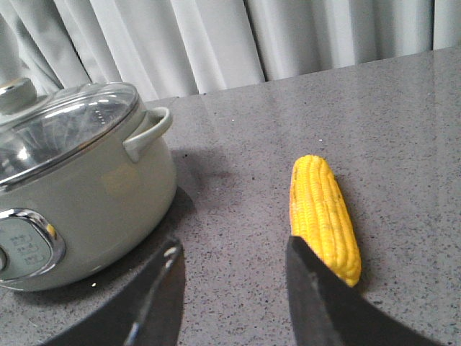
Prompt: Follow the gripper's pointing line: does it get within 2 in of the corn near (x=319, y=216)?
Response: no

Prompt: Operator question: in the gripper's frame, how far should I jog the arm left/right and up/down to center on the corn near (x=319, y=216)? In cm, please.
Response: The in-plane displacement from the gripper axis to the corn near (x=319, y=216) amounts to 7.2 cm to the right and 6.9 cm down.

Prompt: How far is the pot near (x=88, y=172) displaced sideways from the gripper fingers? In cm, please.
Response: Centering the tool tip on the pot near (x=88, y=172) calls for a sideways translation of 12.9 cm to the left.

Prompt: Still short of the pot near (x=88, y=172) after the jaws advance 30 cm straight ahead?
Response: no

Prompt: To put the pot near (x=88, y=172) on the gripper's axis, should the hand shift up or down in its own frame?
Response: For pointing at the pot near (x=88, y=172), the required vertical shift in the tool frame is down.

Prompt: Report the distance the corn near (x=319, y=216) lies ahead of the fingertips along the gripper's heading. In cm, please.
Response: The forward distance from the fingertips along the gripper's pointing direction to the corn near (x=319, y=216) is 15.6 cm.

